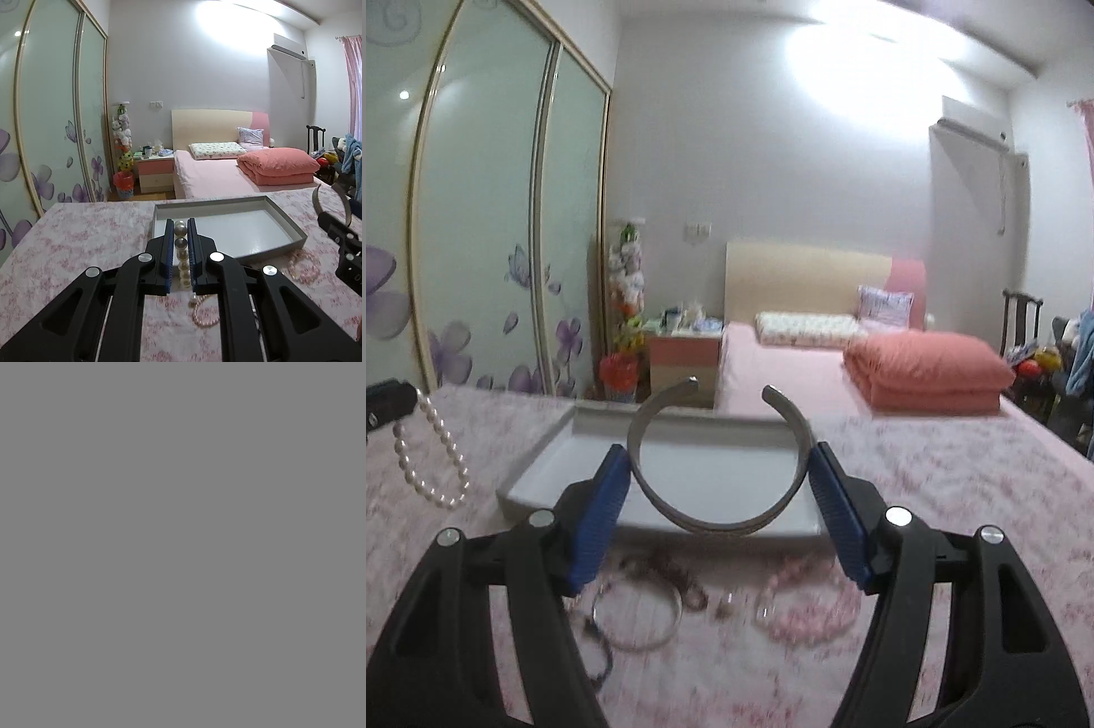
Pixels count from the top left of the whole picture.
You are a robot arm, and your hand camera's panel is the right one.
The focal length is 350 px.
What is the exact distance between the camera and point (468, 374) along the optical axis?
102.5 cm

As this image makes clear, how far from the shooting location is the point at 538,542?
64 millimetres

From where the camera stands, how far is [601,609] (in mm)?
200

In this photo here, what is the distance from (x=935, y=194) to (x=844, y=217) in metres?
0.86

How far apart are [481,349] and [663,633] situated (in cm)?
133.1

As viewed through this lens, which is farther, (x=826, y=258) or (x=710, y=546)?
(x=826, y=258)

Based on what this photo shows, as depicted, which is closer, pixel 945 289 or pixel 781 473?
pixel 781 473

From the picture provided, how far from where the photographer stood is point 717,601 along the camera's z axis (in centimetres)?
22.1

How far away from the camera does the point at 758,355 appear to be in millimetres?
1770

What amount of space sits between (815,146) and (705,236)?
3.389 feet

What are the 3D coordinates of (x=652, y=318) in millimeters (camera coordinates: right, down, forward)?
(-547, -323, 2383)

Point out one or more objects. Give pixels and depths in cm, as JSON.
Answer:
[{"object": "empty tray", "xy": [544, 477], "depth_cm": 34.3}]

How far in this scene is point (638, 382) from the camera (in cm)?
227.6

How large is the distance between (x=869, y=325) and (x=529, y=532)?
2.28 meters

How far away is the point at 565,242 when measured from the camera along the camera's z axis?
170.2cm

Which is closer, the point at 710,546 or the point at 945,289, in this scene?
the point at 710,546

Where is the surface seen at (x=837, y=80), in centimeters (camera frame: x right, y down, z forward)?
(82.4, -213.0, 183.0)

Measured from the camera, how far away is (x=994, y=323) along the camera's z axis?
2.37 metres
